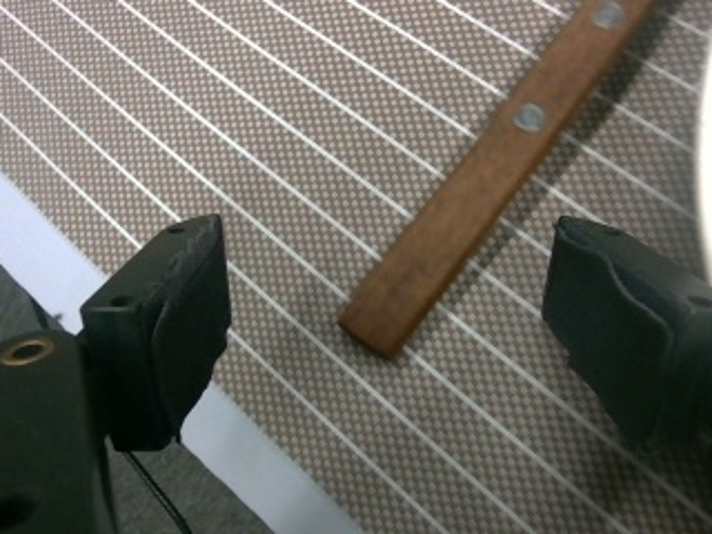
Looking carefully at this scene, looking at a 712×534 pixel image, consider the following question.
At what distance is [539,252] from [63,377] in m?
0.096

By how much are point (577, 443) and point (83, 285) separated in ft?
0.427

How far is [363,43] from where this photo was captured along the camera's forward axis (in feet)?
0.420

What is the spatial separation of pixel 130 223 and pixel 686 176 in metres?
0.139

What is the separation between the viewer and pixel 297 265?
0.400ft

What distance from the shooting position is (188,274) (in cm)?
8.6

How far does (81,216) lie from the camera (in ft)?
0.446

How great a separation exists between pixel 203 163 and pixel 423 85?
6.2 centimetres

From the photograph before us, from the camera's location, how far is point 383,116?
124mm

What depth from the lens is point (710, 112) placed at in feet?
0.248

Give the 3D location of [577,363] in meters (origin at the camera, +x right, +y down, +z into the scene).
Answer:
(0.045, 0.020, 0.099)

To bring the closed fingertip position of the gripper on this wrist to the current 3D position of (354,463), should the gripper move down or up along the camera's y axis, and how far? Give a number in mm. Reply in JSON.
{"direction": "down", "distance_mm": 44}

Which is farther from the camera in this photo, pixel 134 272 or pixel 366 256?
pixel 366 256

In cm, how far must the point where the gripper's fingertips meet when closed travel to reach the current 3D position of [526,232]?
3.1

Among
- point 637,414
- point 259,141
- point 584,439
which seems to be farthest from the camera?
point 259,141

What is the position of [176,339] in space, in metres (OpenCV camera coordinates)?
(-0.030, 0.012, 0.080)

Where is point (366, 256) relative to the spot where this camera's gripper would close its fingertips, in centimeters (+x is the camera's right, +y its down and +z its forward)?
(-0.7, -0.4, 0.7)

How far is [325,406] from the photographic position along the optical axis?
115 millimetres

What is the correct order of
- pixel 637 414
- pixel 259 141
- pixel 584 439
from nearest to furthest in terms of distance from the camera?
pixel 637 414, pixel 584 439, pixel 259 141

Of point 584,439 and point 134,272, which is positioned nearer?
point 134,272

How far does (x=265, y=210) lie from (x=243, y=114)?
0.028m

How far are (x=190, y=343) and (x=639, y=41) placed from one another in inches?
4.82

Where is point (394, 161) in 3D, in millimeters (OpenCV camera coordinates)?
(10, -27, 121)

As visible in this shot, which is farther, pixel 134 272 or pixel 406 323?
pixel 406 323

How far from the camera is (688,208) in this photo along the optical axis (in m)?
0.106

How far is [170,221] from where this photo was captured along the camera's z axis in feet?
0.427

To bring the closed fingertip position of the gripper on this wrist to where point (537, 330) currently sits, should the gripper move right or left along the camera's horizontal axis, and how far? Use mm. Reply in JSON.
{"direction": "right", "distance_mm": 31}
